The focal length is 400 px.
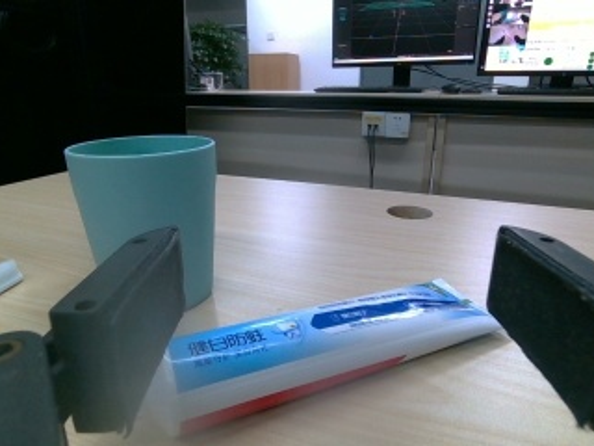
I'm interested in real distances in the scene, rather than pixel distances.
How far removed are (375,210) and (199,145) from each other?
0.239 metres

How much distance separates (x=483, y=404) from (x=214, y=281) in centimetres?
18.7

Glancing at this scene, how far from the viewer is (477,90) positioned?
4.356ft

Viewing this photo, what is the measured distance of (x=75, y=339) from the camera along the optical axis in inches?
2.48

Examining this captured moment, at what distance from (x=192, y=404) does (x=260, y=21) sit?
2.688 metres

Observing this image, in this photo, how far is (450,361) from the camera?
0.206 meters

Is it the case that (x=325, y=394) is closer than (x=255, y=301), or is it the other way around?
(x=325, y=394)

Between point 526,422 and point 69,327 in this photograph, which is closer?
point 69,327

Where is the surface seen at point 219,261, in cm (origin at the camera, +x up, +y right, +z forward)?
(-3.1, -6.2, 32.5)

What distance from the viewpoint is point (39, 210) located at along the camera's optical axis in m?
0.458

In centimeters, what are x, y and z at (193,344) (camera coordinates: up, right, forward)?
(-4.9, -4.2, 16.3)

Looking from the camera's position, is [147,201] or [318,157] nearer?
[147,201]

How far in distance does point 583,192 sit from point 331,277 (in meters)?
1.367

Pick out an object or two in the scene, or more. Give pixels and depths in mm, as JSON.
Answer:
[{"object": "cup", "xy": [143, 207], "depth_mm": 215}]

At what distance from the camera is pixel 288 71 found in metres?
2.232

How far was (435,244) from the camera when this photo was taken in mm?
356

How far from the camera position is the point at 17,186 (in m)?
0.562

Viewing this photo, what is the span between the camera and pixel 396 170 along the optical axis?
4.919 feet
